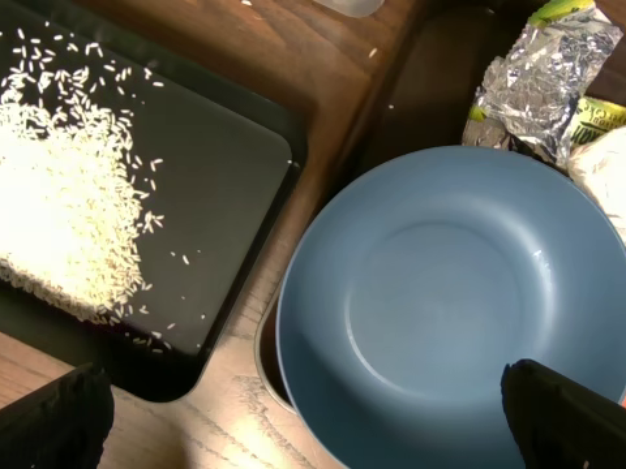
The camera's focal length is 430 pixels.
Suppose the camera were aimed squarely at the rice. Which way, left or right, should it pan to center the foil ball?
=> Right
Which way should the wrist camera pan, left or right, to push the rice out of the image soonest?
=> Right
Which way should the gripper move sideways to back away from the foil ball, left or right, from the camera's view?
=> Left
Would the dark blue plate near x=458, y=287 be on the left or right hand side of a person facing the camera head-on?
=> Left
